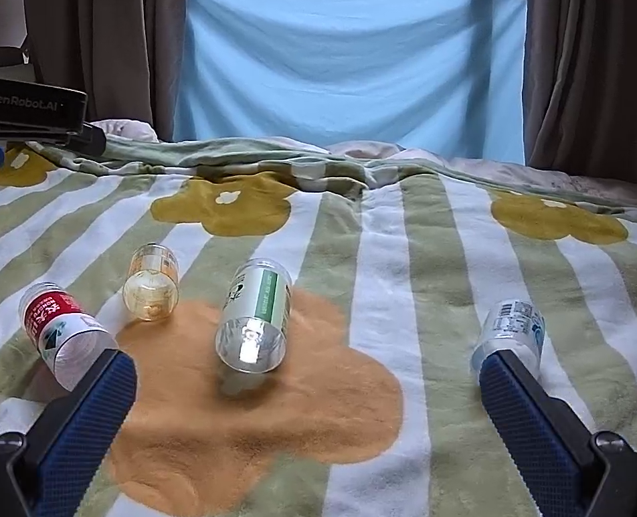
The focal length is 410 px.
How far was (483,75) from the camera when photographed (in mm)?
1112

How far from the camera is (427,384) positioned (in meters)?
0.338

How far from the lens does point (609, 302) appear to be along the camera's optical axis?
0.418 m

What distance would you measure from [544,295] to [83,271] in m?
0.582

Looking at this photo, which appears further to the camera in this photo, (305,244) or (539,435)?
(305,244)

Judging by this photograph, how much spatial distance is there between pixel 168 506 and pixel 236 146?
0.725 metres

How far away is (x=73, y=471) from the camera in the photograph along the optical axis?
71mm

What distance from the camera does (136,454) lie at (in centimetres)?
25.7

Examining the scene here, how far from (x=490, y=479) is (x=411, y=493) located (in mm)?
59

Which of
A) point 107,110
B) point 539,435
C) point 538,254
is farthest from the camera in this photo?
point 107,110

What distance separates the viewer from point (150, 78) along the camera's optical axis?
1.054 m

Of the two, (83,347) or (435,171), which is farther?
(435,171)

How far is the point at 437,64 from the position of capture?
3.630 feet

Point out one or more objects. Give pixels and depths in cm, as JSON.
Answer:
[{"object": "blue cloth", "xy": [352, 56], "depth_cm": 111.6}, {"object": "bed blanket", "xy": [372, 451], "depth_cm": 27.3}, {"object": "red-label cup", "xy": [64, 334], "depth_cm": 28.3}, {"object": "blue-and-white cup", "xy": [512, 325], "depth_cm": 32.1}, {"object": "green-and-white cup", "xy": [256, 317], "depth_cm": 33.9}]

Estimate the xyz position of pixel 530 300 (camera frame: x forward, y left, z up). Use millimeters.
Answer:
(443, -253, -52)

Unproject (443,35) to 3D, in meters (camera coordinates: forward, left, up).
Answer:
(1.063, -0.383, 0.661)

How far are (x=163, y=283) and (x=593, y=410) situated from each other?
0.439 meters

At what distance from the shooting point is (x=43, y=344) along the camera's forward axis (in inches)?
11.16
